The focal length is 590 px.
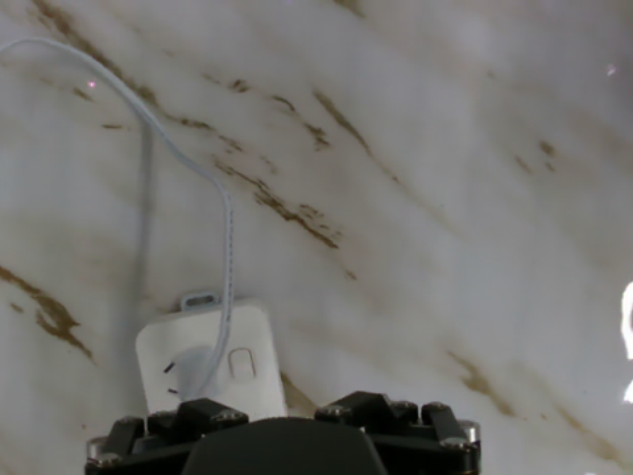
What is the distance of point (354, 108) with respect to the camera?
0.35m

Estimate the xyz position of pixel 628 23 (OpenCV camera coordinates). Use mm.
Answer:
(184, -127, 364)

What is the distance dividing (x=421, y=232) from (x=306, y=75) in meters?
0.12

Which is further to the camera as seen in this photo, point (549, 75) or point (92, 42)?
point (549, 75)

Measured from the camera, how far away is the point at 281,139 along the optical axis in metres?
0.35

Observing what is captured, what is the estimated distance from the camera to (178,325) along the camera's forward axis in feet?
1.07

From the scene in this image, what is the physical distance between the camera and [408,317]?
1.191ft

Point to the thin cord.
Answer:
(227, 235)

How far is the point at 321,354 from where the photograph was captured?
0.36 metres

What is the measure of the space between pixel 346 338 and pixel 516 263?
112mm

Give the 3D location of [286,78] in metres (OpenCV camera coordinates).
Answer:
(-0.017, -0.093, 0.349)

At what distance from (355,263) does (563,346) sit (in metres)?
0.14

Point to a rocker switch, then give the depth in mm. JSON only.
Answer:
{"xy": [243, 363], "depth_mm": 340}

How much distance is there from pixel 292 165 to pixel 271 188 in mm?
18

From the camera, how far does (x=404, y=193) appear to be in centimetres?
35.9

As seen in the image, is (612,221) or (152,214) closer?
(152,214)

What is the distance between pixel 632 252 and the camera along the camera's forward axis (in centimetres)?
37.2

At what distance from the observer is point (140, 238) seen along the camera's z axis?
0.35 m
